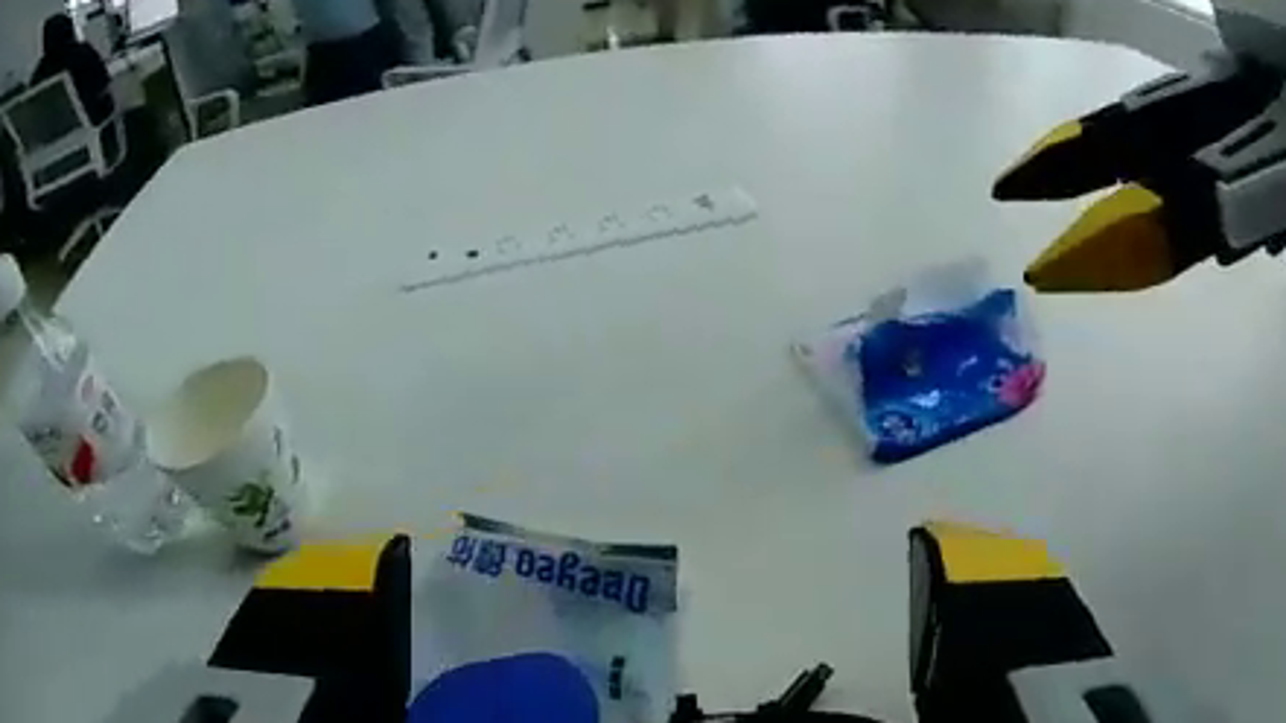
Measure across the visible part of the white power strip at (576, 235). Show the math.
Real size ≈ 29.1 cm
Edges: (409, 271), (752, 199)
Size in the image = √((752 − 409)² + (271 − 199)²) = 350 px
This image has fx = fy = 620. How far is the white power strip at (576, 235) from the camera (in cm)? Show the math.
Depth = focal length × real size ÷ size in the image = 620 × 29.1 ÷ 350 = 51.5 cm
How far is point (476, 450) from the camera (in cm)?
31.1
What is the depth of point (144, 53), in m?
2.307
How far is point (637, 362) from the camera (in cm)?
36.5
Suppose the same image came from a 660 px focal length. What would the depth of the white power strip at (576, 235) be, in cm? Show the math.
Depth = focal length × real size ÷ size in the image = 660 × 29.1 ÷ 350 = 54.9 cm
